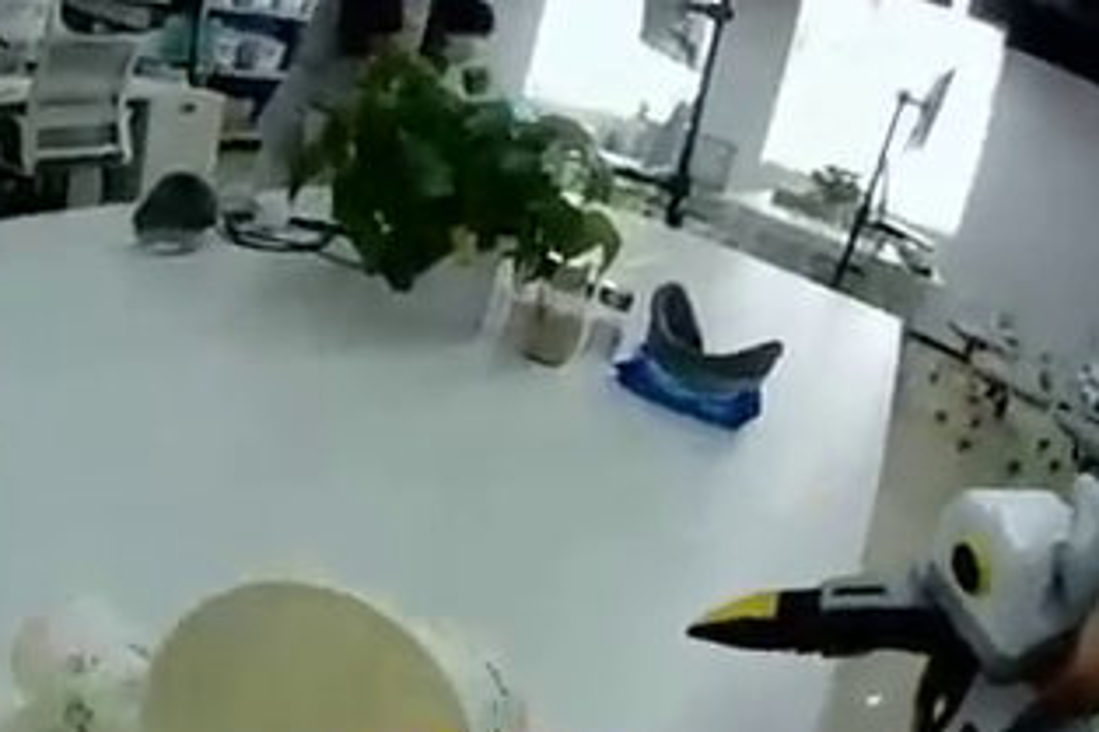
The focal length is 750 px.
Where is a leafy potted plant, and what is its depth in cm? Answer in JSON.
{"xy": [453, 183], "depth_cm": 78.2}
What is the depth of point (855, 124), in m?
4.585
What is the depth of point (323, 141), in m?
0.824
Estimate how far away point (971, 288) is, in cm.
431.4
